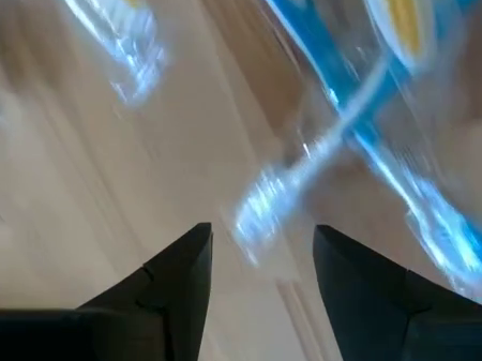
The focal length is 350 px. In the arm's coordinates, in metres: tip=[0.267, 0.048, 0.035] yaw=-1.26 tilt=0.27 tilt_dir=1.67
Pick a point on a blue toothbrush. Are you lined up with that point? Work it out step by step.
Blue toothbrush: pixel (461, 251)
Where the gripper would land: (279, 213)
Error right in the picture ≈ 0.067 m
Error up in the picture ≈ -0.010 m
Picture right, in the arm's axes = (cos(yaw), sin(yaw)) = (cos(-1.26), sin(-1.26)) = (0.306, -0.952)
Picture up, in the arm's axes = (-sin(yaw), cos(yaw)) = (0.952, 0.306)
Move = error right * picture right + error up * picture up = 0.067 * (0.306, -0.952) + (-0.010) * (0.952, 0.306) = (0.011, -0.067) m
New position = tip + move = (0.267, 0.048) + (0.011, -0.067) = (0.278, -0.019) m
Distance to move = sqrt(0.011^2 + (-0.067)^2) = 0.068 m
Lined up (within 0.02 m)? 0.068 >= 0.02, so no
